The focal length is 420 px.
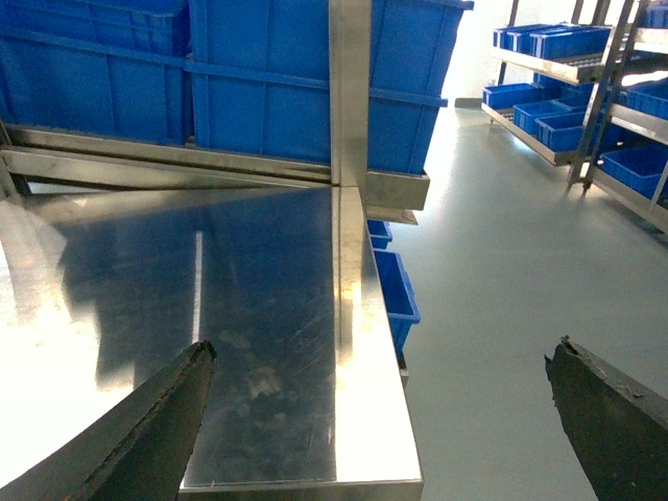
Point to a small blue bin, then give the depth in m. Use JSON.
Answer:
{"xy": [395, 287], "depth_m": 1.261}

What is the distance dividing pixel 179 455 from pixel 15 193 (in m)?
0.87

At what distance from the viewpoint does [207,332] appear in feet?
1.39

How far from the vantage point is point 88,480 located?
6.3 cm

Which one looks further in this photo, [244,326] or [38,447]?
[244,326]

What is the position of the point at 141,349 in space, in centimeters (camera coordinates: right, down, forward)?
(-19.5, 8.7, 40.0)

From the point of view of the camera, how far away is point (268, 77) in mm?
729

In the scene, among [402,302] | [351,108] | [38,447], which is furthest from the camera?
[402,302]

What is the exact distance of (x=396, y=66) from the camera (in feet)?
2.43

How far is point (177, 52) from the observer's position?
78.0 centimetres

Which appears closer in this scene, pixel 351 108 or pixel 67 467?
pixel 67 467

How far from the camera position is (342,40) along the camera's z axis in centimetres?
63.6

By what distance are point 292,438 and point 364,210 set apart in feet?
1.45

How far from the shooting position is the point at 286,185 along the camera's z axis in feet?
2.57

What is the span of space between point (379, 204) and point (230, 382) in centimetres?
55.8

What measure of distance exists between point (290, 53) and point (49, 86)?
18.56 inches

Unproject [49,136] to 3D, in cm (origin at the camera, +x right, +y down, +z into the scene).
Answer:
(-53.1, -22.3, 74.4)

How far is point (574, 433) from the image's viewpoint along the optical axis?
0.09 m
